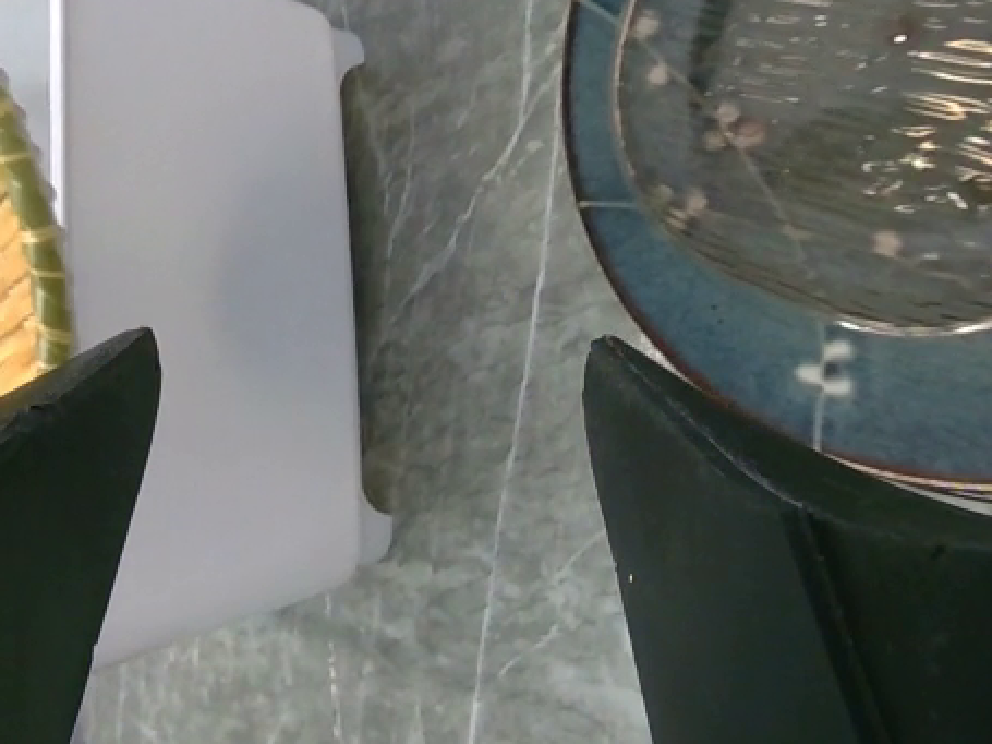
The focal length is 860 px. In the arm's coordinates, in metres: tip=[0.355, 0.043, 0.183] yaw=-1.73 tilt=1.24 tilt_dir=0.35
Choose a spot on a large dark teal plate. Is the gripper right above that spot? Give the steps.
Large dark teal plate: pixel (969, 409)
Where the gripper would land: (791, 347)
Gap right in the image ≈ 0.042 m
Gap up in the image ≈ -0.014 m
Image right, in the arm's axes = (cos(yaw), sin(yaw)) = (cos(-1.73), sin(-1.73)) = (-0.159, -0.987)
Image up, in the arm's axes = (-sin(yaw), cos(yaw)) = (0.987, -0.159)
Move = gap right × image right + gap up × image up = 0.042 × (-0.159, -0.987) + (-0.014) × (0.987, -0.159) = (-0.020, -0.039) m
New position = tip + move = (0.355, 0.043) + (-0.020, -0.039) = (0.335, 0.004) m
Distance to move = √((-0.020)² + (-0.039)²) = 0.044 m
Lined up (within 0.02 m)? 0.044 ≥ 0.02, so no
